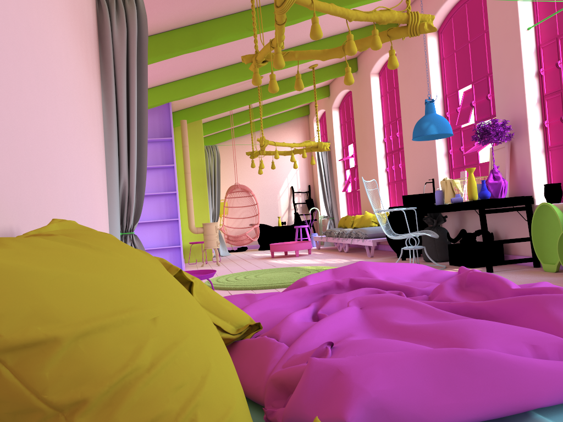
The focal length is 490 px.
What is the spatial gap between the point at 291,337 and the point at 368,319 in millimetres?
337

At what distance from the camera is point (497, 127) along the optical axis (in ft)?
18.6

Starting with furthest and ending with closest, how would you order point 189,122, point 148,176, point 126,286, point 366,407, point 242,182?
point 242,182, point 189,122, point 148,176, point 366,407, point 126,286

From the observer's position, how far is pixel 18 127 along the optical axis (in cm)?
175

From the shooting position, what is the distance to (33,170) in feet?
6.24

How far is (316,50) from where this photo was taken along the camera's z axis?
4.90 metres

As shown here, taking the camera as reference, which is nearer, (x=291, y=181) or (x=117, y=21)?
(x=117, y=21)

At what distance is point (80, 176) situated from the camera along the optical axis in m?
2.80

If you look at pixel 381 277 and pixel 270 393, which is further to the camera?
pixel 381 277

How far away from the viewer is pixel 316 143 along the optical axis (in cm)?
978

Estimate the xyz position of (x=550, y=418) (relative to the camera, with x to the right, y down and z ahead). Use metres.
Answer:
(0.66, 0.49, 1.19)

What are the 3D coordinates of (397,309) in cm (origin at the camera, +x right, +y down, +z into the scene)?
(42, 33, 176)

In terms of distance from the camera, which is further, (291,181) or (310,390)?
(291,181)

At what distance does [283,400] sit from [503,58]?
19.2ft

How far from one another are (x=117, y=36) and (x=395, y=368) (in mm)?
3692

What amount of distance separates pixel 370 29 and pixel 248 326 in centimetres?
775

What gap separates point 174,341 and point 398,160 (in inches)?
349

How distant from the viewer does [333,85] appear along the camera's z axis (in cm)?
1214

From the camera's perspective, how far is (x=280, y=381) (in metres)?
1.27

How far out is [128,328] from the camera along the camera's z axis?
88 centimetres

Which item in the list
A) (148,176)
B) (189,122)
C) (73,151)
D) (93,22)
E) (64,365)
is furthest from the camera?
(189,122)

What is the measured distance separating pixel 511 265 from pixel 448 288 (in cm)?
443

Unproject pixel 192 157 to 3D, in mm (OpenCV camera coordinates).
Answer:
(-1946, -1298, 10685)
